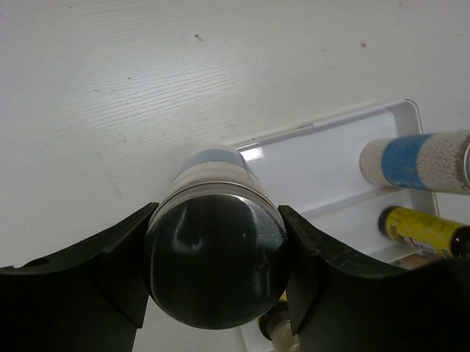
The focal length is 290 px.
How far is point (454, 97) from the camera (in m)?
0.385
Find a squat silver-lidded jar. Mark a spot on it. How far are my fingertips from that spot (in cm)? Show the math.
Where the fingertips would meet: pixel (219, 211), depth ≈ 14.9 cm
Squat silver-lidded jar: pixel (217, 253), depth ≈ 10.4 cm
Ahead = object depth - fingertip depth = 10.4 - 14.9 = -4.5 cm
Right of the fingertips ≈ 0.1 cm
Down from the fingertips ≈ 1.0 cm
Distance = sqrt(ahead^2 + right^2 + down^2) = sqrt((-4.5)^2 + 0.1^2 + 1.0^2) = 4.6 cm
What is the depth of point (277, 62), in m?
0.336
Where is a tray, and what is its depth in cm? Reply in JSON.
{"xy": [305, 166], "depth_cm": 35.1}
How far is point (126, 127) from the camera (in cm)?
31.1
